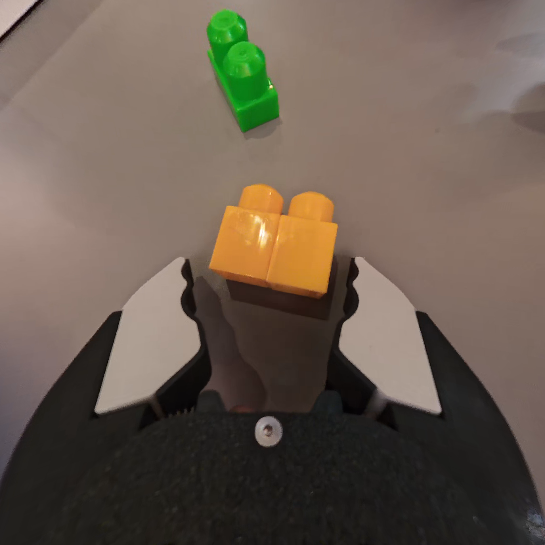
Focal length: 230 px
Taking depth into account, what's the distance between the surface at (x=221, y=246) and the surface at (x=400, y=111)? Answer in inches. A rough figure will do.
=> Roughly 7 in
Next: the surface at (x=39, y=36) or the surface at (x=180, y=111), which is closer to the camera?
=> The surface at (x=180, y=111)
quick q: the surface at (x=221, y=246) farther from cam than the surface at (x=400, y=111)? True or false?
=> False
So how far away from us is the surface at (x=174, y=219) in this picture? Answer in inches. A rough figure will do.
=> Roughly 7 in
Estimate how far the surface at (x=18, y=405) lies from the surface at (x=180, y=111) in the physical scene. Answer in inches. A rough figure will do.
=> Roughly 9 in
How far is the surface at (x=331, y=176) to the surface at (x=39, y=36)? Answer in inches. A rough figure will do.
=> Roughly 12 in
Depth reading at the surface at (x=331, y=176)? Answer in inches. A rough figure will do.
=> Roughly 6 in
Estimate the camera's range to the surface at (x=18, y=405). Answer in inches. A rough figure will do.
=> Roughly 6 in
